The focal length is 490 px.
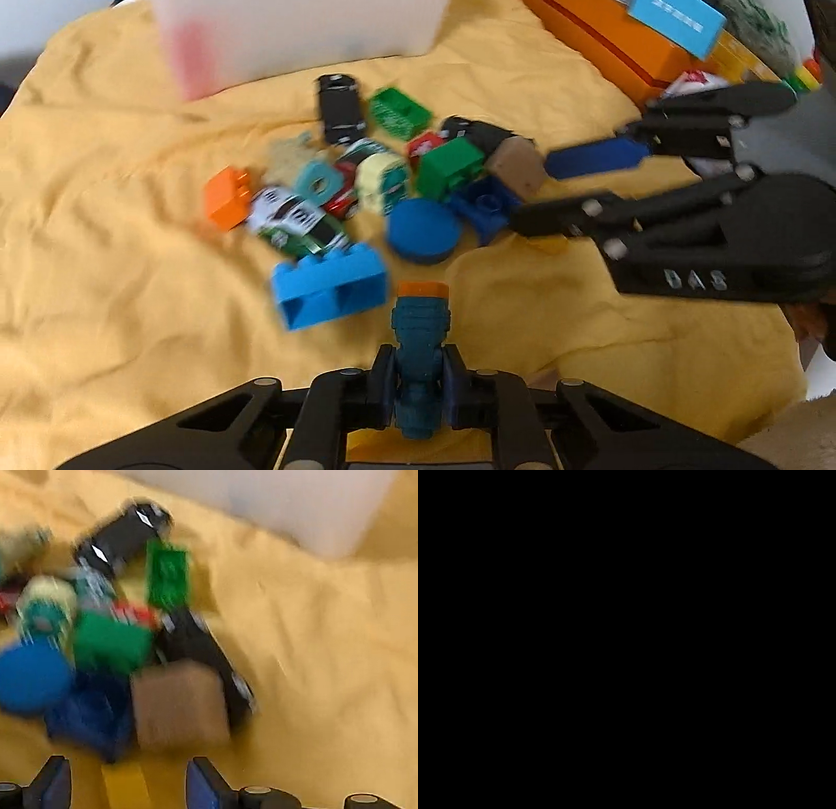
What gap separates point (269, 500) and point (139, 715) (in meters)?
0.185

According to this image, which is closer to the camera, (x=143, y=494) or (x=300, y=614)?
(x=300, y=614)

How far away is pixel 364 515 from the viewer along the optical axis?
0.969ft

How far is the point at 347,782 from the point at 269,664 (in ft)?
0.230

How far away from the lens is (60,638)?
218 mm

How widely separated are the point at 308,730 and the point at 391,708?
0.052m

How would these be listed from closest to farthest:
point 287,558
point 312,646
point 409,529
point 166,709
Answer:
1. point 166,709
2. point 312,646
3. point 287,558
4. point 409,529

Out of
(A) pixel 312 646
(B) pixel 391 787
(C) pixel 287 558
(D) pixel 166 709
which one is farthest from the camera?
(C) pixel 287 558

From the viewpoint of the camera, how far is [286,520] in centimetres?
31.8

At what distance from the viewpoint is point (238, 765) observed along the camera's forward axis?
20.4cm

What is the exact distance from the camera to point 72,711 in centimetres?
19.1

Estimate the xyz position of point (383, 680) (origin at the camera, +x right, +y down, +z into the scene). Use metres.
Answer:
(0.095, 0.021, 0.250)

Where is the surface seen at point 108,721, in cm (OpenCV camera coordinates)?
(-4.0, 3.3, 19.1)

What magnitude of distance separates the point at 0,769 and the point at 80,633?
0.220ft

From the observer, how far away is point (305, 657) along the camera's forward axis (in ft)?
0.816

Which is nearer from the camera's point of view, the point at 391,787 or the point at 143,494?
the point at 391,787

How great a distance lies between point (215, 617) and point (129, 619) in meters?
0.052

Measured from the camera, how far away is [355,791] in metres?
0.207

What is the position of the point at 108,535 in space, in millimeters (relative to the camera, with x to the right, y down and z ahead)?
(-56, -58, 264)

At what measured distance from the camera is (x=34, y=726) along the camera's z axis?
0.640 feet

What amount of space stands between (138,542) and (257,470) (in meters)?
0.094

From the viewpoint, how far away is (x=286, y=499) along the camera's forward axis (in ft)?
1.004

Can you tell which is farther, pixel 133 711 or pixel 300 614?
pixel 300 614
